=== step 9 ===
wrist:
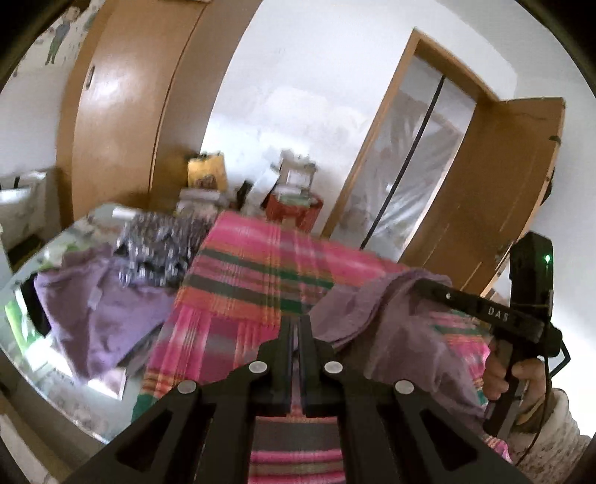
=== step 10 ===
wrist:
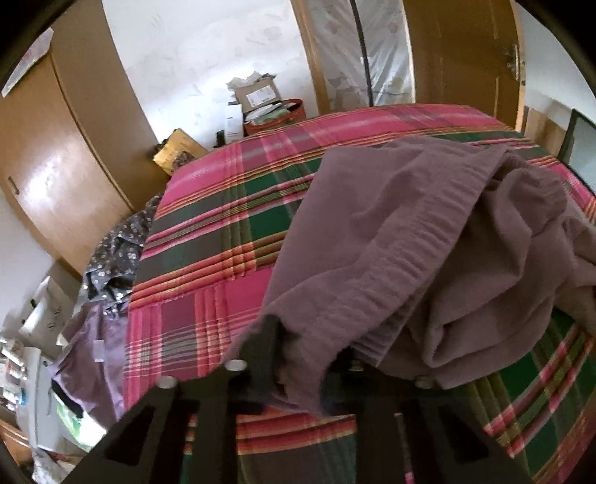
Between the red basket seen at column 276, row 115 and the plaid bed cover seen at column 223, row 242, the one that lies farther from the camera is the red basket.
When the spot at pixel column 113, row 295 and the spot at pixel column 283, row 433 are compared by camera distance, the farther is the spot at pixel column 113, row 295.
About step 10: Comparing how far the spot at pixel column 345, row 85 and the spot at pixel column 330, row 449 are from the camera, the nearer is the spot at pixel column 330, row 449.
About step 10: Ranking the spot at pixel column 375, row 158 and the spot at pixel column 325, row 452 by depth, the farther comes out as the spot at pixel column 375, row 158.
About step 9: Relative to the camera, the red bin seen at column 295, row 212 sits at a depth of 1192 mm.
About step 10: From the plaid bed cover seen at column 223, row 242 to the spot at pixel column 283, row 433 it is 164 mm.
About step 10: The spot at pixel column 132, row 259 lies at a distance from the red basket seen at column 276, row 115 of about 900 mm.
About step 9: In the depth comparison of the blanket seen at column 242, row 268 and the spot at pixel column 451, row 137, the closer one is the blanket seen at column 242, row 268.
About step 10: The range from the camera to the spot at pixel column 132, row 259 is 283 mm.
